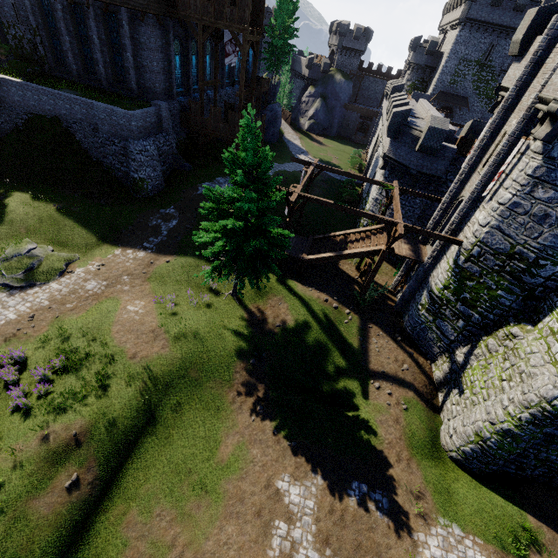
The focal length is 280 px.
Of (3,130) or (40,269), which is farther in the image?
(3,130)

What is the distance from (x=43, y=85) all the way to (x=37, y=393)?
1015 inches

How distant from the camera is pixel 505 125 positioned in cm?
1469

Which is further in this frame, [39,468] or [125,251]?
[125,251]

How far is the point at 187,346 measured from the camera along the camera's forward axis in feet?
50.0

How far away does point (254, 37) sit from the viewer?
23.2 meters

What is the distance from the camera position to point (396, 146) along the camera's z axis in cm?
2256

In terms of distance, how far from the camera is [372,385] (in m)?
15.7

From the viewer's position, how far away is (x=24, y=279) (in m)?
17.5

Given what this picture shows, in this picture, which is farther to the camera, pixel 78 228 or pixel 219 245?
pixel 78 228

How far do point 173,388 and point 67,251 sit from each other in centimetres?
1417

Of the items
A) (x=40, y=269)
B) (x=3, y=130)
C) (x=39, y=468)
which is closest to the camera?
(x=39, y=468)

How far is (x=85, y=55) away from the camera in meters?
24.3

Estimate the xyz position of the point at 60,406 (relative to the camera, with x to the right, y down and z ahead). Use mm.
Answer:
(-9247, 5408, 11812)

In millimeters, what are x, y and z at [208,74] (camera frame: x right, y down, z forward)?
(-7850, -22866, 31203)

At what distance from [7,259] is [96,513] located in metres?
16.2

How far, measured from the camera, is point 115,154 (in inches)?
929

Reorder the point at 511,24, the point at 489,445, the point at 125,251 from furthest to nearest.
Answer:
the point at 511,24 > the point at 125,251 > the point at 489,445

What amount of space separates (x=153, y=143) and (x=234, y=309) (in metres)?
16.3

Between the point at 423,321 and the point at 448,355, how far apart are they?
238cm

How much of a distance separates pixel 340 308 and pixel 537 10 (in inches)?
705

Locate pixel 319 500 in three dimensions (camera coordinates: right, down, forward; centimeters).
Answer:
(170, 926, 1169)

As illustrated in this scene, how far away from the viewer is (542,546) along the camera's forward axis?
11125 mm
